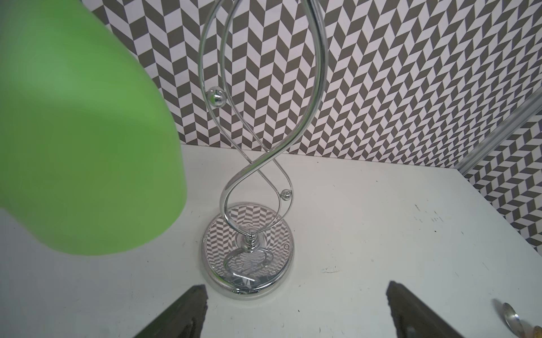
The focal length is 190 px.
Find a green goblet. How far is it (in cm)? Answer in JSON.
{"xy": [87, 131], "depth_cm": 7.3}
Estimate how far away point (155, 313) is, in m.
0.23
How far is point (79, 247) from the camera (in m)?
0.10
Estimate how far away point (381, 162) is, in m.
0.62
